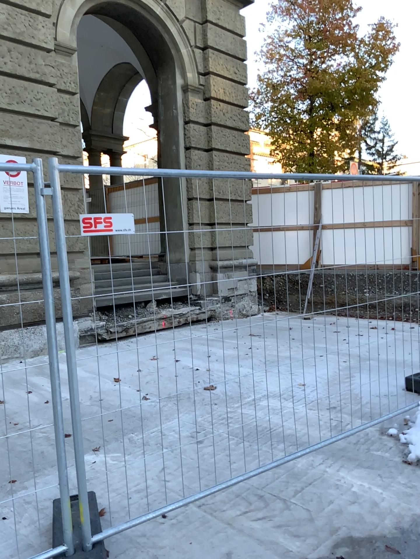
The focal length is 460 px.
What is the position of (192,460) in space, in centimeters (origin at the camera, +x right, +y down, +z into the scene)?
(-12, 135, 334)

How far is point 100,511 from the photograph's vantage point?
2.72m

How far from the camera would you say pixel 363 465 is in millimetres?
3107

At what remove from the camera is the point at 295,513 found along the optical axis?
2.62 m

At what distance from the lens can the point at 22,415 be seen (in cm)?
438

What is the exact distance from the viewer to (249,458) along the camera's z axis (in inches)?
131

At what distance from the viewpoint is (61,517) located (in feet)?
7.17

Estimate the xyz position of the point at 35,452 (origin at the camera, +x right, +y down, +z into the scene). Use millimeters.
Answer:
(-1363, 1401, 3629)

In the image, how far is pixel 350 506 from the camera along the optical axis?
2654 millimetres

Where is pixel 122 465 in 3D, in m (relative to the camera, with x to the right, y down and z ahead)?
(-0.61, 1.36, 3.29)

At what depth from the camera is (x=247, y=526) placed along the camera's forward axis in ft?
8.25

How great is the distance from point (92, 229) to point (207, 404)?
2.61 meters

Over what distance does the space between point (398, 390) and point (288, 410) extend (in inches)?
41.8

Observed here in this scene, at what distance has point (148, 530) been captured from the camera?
2496mm
